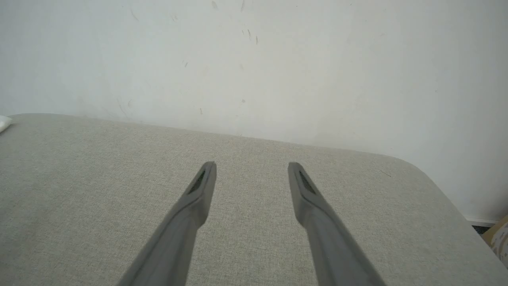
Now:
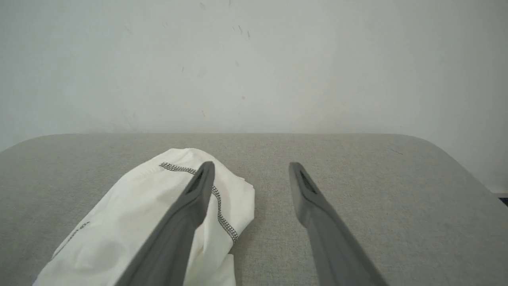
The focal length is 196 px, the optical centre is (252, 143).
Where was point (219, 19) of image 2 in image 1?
[229, 21]
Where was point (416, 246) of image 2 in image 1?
[397, 269]
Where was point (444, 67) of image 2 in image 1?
[438, 97]
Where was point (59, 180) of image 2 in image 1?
[45, 164]
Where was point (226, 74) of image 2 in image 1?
[229, 75]
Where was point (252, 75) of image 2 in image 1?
[254, 80]
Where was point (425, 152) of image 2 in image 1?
[411, 176]
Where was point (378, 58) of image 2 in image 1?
[378, 81]
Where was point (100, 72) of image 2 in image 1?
[99, 56]
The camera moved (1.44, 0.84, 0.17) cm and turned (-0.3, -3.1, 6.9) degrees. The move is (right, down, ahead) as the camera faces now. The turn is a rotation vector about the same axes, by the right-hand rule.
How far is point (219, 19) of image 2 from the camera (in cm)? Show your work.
Match in image 1: (229, 21)
Lens distortion: small
Corrected for the turn = (229, 21) rotated by (0.3, 3.1, -6.9) degrees = (225, 23)
Parallax in x = 225 - 219 = 6 px, too small to triangulate
Depth ≈ 43.2 cm
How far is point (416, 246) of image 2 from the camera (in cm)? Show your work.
Match in image 1: (397, 269)
Lens distortion: too large to triangulate
Depth ≈ 20.9 cm
